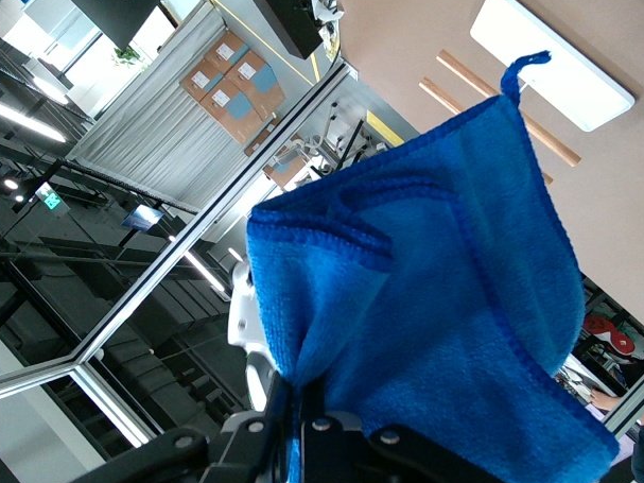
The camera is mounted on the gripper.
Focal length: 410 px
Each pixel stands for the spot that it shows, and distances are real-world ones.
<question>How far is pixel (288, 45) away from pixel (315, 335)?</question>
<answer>1.010 meters</answer>
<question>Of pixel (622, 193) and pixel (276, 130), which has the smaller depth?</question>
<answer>pixel (622, 193)</answer>
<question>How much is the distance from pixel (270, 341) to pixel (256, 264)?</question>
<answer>0.028 meters</answer>
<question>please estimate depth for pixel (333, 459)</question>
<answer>0.095 meters</answer>
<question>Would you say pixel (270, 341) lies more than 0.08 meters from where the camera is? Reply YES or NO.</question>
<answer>YES</answer>
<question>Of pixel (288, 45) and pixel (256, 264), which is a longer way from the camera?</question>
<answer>pixel (288, 45)</answer>
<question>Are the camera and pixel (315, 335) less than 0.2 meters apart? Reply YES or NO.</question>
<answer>YES</answer>
